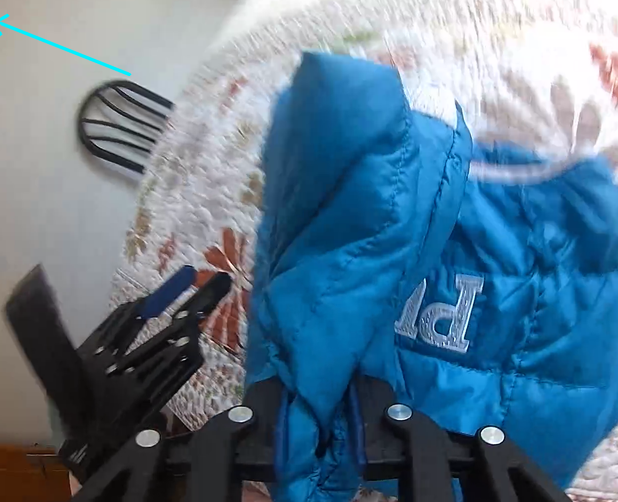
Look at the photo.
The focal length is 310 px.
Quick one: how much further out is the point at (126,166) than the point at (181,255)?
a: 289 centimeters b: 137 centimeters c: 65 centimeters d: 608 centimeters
c
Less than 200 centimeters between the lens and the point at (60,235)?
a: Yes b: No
a
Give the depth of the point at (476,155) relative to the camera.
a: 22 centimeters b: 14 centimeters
a
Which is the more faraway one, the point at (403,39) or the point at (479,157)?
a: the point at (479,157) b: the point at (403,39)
b
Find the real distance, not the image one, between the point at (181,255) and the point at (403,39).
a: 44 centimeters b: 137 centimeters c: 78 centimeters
a
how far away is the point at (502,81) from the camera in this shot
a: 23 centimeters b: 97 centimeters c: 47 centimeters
a
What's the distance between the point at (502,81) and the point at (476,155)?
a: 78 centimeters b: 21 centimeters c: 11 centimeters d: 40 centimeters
c
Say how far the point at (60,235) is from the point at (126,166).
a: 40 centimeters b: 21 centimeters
a
